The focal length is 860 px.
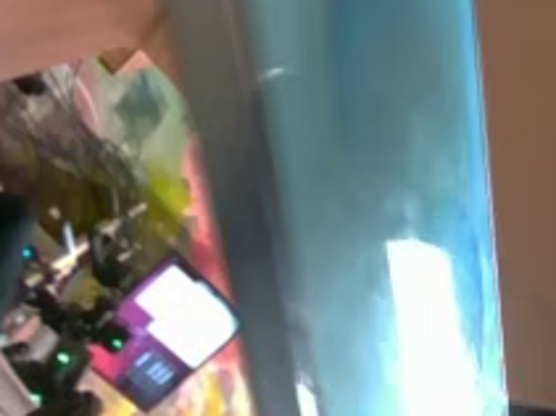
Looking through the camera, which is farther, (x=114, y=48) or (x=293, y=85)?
(x=114, y=48)

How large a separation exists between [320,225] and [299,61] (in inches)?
0.68

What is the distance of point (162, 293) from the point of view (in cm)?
265.2

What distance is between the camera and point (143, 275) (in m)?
2.63

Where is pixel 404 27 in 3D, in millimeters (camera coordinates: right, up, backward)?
(15, 22, -101)

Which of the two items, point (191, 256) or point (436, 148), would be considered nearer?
point (436, 148)

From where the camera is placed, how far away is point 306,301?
87mm

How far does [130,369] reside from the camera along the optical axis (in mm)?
2734

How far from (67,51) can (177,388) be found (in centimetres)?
209.1

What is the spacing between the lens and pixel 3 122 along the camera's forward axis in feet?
8.05

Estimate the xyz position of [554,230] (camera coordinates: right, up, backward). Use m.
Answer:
(0.308, -0.026, -0.921)

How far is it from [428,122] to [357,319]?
0.03 m

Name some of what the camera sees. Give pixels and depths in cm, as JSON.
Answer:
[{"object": "phone", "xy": [349, 119], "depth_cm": 9.1}]

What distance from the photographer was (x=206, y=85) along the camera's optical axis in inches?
3.06

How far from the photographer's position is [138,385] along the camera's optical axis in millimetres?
2745

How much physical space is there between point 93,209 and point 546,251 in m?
1.78

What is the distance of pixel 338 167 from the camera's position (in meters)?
0.09

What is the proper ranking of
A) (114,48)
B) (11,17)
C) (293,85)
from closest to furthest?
(293,85), (11,17), (114,48)
